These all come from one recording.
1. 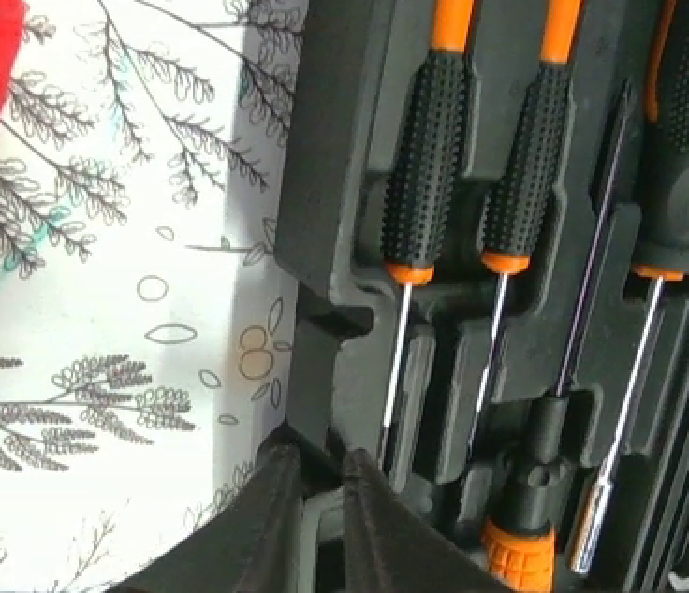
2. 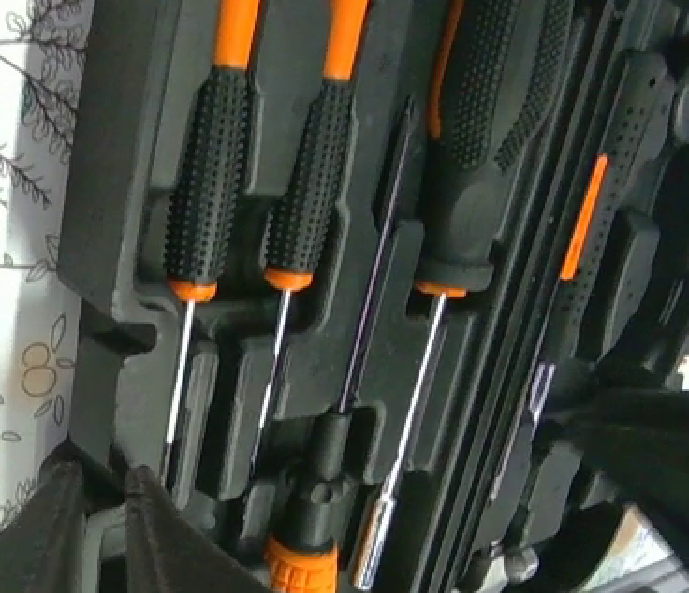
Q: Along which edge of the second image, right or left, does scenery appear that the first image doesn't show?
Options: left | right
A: right
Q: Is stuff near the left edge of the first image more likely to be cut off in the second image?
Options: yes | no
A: yes
